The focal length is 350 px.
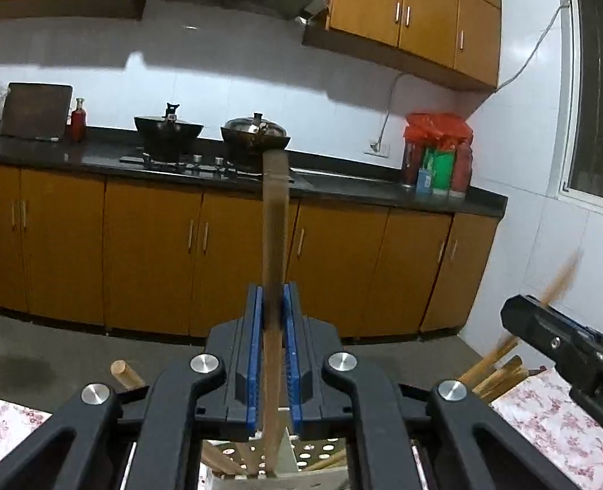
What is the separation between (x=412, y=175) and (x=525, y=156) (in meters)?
0.69

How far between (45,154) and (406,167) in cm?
188.9

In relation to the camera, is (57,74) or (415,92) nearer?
(57,74)

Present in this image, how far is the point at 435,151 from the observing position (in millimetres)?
1921

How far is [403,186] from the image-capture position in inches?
76.47

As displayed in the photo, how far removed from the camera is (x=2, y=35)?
117.3 cm

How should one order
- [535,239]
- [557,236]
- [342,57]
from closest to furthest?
[557,236] < [535,239] < [342,57]

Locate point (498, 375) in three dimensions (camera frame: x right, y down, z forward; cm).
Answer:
(12.0, 8.2, 18.1)

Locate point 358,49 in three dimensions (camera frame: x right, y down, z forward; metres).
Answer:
(0.322, -1.016, 1.648)

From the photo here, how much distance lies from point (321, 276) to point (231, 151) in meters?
0.69

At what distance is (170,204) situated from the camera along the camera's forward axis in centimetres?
125.2

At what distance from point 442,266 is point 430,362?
50.1 cm

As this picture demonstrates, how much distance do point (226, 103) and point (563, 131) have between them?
1787 millimetres

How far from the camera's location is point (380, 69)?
187.7 centimetres

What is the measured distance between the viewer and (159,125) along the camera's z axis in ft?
4.21

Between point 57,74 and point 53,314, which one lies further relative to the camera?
point 57,74

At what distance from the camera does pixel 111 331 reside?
1399mm

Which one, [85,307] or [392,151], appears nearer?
[85,307]

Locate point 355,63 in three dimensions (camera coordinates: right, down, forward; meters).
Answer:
(0.327, -1.025, 1.827)

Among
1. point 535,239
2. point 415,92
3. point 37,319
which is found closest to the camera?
point 37,319

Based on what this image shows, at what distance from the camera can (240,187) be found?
1.31 meters

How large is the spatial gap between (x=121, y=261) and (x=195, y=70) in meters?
1.03

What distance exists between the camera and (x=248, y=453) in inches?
7.24
